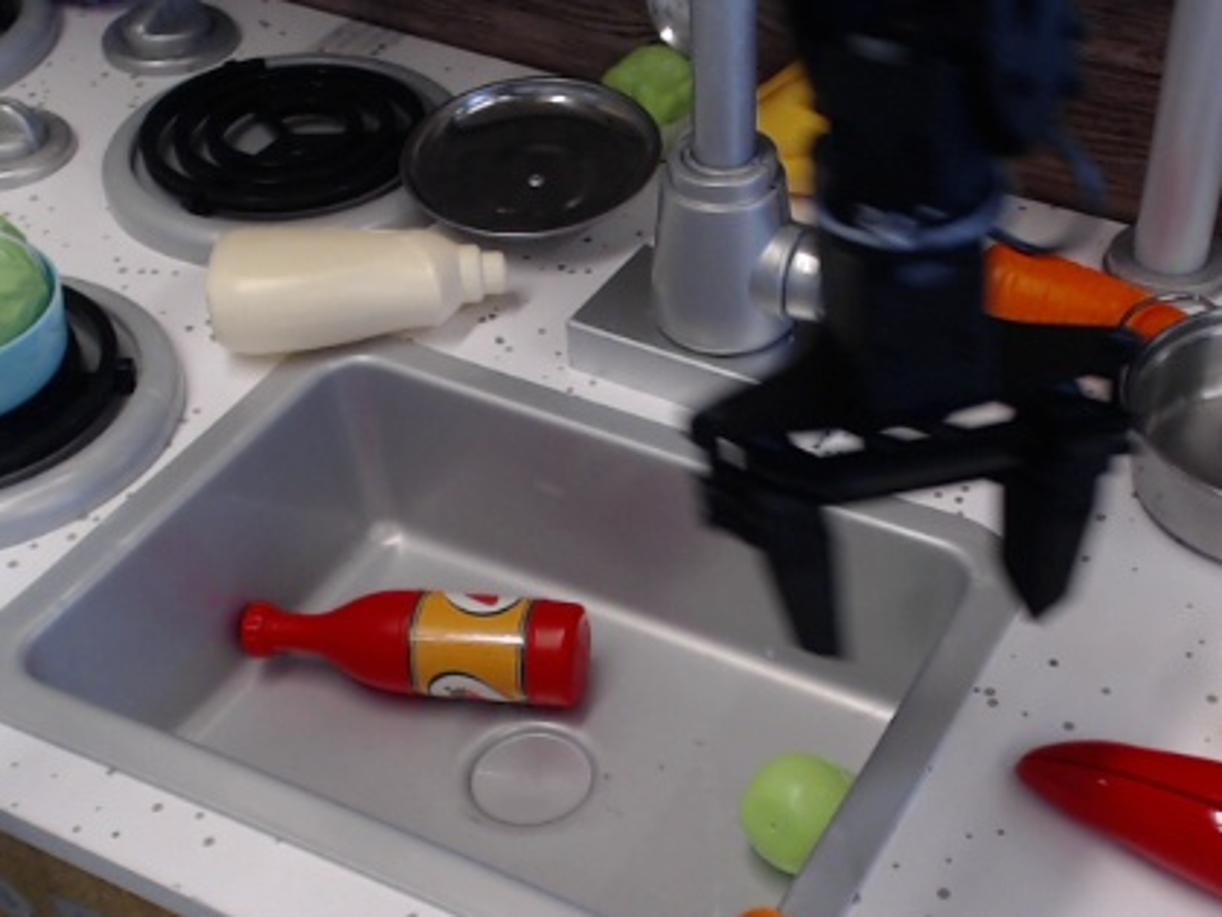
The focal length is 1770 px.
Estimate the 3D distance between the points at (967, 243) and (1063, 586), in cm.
10.3
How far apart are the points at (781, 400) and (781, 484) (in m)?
0.018
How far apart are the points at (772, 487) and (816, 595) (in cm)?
3.1
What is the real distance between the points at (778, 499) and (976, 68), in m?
0.100
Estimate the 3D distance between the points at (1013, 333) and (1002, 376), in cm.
1.7
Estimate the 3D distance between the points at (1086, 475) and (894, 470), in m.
0.042
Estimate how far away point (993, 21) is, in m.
0.307
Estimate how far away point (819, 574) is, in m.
0.394
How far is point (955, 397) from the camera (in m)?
0.373
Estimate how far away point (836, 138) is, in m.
0.338
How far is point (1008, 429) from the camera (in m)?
0.395
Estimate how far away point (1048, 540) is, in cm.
40.2
